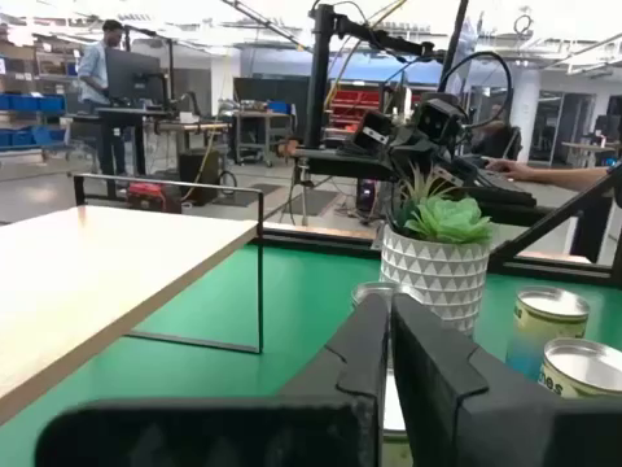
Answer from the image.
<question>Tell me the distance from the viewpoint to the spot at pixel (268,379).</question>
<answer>roughly 0.4 metres</answer>
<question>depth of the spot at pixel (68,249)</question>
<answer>roughly 0.3 metres</answer>
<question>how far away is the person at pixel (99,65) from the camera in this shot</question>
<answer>roughly 4.3 metres</answer>
